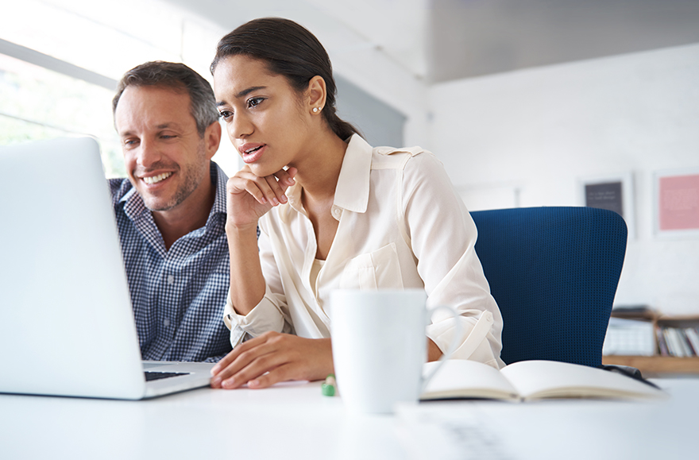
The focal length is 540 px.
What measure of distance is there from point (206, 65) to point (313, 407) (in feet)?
12.1

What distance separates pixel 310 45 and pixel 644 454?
3.53 feet

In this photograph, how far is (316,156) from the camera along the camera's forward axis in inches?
48.8

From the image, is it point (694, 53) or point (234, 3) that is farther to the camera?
point (694, 53)

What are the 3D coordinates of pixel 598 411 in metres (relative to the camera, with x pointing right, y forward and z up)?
(0.20, 0.43, -0.14)

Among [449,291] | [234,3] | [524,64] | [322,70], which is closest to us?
[449,291]

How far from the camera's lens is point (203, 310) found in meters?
1.32

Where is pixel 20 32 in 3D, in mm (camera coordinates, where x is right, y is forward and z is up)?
(-1853, 3047, 1108)

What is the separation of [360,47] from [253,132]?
12.3 ft

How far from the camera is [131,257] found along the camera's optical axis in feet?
4.61

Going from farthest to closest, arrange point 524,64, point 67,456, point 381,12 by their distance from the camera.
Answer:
point 524,64
point 381,12
point 67,456

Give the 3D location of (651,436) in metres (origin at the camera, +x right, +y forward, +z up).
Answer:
(0.21, 0.37, -0.14)

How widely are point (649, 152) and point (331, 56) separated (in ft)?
9.40

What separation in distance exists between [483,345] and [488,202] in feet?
15.6

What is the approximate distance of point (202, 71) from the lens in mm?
3959

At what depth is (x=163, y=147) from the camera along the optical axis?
4.91 ft

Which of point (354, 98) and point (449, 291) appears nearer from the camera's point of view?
point (449, 291)

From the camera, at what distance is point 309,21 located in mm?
4148

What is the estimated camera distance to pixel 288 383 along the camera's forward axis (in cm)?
75

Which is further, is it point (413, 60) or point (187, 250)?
point (413, 60)

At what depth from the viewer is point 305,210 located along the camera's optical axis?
4.22ft

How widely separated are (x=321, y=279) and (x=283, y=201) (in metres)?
0.18

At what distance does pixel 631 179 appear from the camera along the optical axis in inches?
186
